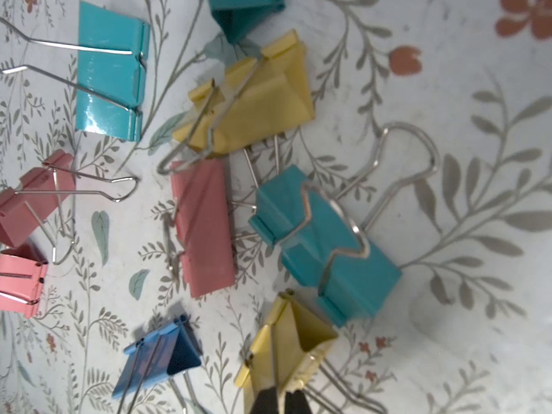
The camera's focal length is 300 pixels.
**Is the pink clip seen at (x=198, y=185)'s pixel column index in the image lower than the teal binder clip seen at (x=301, y=218)'s?**
yes

**In a horizontally mirrored copy of this shot, the pink clip seen at (x=198, y=185) sits on which side of the teal binder clip seen at (x=301, y=218), right or left?**
right

